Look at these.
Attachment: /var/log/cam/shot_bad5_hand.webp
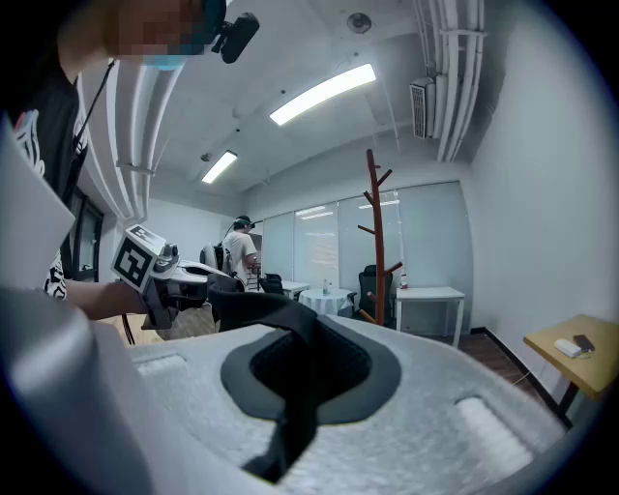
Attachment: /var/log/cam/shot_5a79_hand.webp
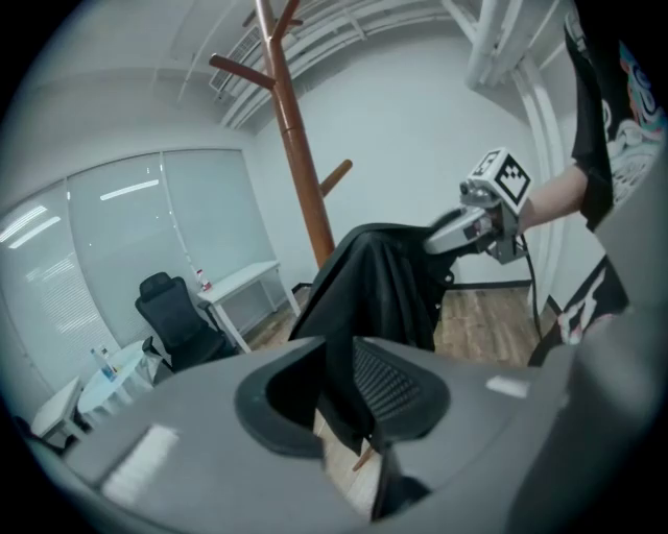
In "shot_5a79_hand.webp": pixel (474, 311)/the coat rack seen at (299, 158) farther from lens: Pixel (474, 311).
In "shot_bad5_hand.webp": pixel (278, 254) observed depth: 3.5 m.
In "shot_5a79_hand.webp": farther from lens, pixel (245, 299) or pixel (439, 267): Pixel (245, 299).
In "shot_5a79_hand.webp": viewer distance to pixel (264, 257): 2.2 m.
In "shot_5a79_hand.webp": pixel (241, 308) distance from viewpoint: 1.8 m.
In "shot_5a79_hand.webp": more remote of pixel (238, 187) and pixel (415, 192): Pixel (238, 187).
